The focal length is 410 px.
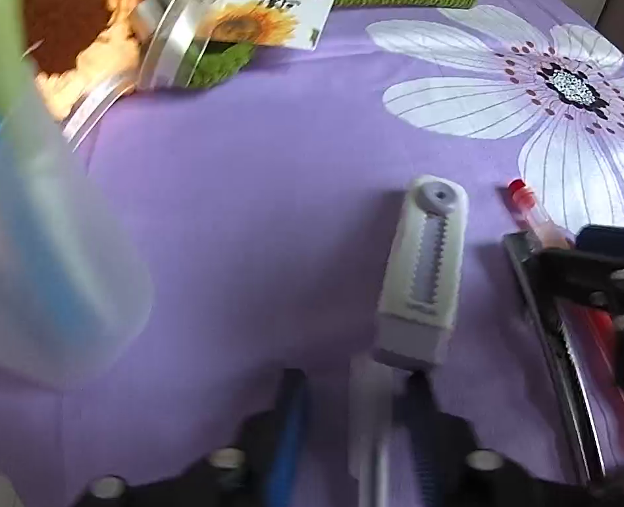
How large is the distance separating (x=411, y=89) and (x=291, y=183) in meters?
0.09

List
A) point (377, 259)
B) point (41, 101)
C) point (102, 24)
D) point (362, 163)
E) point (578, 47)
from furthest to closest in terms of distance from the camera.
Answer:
point (578, 47) → point (102, 24) → point (362, 163) → point (377, 259) → point (41, 101)

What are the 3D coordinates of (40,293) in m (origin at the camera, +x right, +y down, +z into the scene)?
(-0.074, 0.009, 0.091)

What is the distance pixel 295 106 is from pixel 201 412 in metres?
0.15

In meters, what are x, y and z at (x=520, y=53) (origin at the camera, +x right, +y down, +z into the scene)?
(0.138, -0.141, 0.226)

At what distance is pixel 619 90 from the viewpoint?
212mm

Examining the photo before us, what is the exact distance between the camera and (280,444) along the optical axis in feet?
0.28

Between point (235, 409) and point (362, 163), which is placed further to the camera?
point (362, 163)

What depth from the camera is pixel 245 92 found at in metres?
0.20

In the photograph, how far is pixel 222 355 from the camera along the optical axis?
0.13m

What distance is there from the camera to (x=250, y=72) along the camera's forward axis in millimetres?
210

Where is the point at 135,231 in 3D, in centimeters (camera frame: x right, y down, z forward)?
(-7.5, -1.0, 16.1)

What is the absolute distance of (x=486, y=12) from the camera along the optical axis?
25.7cm

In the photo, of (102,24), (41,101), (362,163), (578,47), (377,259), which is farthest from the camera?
(578,47)

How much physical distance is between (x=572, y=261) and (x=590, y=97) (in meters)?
0.16

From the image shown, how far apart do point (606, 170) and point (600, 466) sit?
0.15 meters

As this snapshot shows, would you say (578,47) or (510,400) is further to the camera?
(578,47)

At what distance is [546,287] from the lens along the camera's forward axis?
133mm

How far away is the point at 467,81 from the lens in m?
0.21

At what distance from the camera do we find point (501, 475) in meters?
0.07

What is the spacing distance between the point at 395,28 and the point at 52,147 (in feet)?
0.75

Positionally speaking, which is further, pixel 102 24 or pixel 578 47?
pixel 578 47

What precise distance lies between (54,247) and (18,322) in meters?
0.03
